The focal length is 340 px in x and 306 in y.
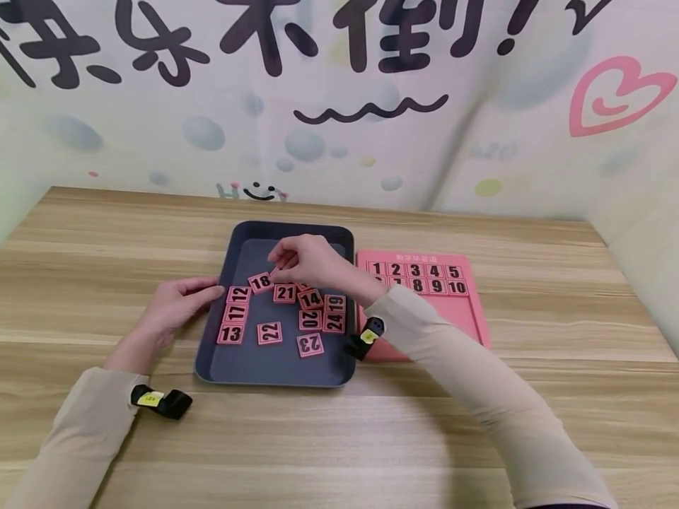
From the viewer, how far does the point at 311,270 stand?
379 millimetres

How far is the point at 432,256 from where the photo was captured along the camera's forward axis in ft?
1.837

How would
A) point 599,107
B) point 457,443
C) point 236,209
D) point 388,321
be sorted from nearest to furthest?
point 388,321, point 457,443, point 599,107, point 236,209

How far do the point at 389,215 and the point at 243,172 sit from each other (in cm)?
27.1

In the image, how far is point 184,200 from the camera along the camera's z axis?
24.14 inches

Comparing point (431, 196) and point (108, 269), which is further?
point (431, 196)

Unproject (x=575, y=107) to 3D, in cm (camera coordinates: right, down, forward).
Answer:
(33.2, -22.8, 47.3)

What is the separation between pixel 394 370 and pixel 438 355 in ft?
0.412

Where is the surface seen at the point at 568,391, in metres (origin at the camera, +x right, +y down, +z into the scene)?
(0.301, 0.199, 0.442)

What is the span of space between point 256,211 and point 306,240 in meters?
0.250

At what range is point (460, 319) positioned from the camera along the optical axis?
0.490m

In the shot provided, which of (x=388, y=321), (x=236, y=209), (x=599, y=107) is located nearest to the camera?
(x=388, y=321)

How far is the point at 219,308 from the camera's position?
46.0 cm

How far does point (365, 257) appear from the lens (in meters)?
0.544

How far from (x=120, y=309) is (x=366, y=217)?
41.0 cm

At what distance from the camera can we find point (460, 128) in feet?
1.607

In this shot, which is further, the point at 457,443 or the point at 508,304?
the point at 508,304

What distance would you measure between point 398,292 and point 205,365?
0.263 metres

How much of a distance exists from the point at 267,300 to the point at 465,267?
0.320 m

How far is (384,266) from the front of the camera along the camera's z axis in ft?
1.755

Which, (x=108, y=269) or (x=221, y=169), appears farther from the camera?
(x=221, y=169)

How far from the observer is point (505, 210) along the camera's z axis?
644 mm

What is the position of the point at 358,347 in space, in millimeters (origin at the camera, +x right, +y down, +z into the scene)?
(21, 114, 376)
